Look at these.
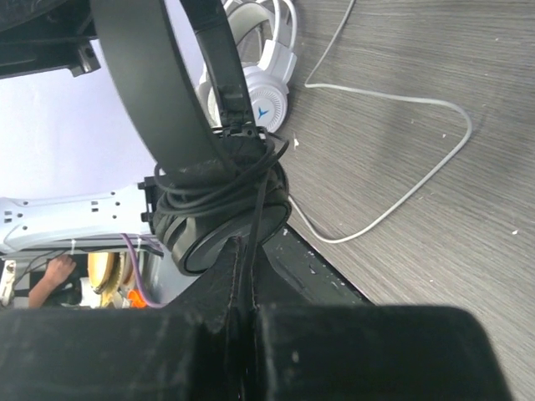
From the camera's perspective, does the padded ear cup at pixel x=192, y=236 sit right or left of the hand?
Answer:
Left.
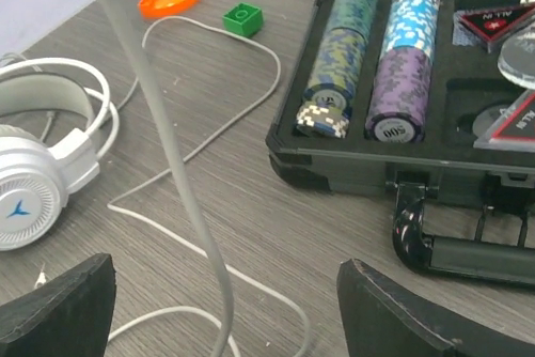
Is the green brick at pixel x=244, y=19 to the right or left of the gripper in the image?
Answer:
Right.
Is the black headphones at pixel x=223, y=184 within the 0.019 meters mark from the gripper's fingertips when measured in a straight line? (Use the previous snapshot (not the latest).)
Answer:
Nope.
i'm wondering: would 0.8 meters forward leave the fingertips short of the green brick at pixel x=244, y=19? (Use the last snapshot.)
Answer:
Nope.
